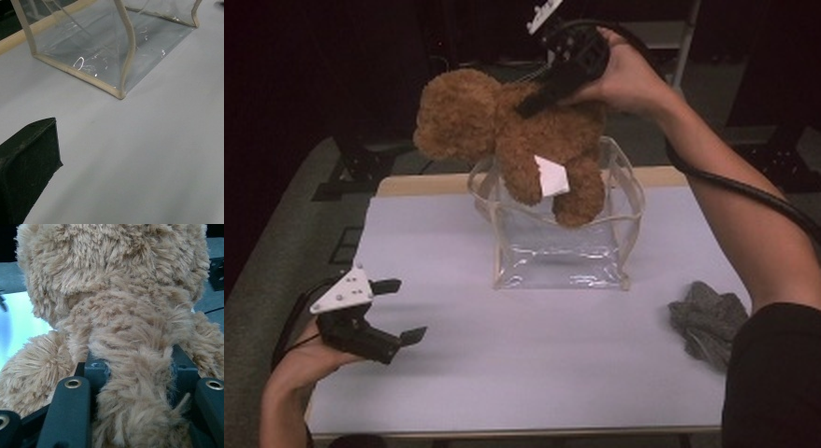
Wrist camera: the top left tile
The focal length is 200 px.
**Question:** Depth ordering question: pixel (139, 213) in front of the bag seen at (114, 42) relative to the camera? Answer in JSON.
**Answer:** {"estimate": true}

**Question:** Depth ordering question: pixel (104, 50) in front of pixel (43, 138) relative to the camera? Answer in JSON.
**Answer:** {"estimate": false}

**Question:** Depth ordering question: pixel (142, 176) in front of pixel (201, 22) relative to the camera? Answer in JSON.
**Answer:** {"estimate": true}

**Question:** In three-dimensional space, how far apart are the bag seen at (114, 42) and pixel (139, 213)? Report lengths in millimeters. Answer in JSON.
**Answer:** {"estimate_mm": 303}

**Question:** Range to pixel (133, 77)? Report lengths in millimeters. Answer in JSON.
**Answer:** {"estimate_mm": 318}

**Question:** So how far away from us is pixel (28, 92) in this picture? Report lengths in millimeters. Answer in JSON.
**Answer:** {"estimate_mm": 323}

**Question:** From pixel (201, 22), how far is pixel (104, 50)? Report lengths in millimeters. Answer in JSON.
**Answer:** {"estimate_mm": 216}

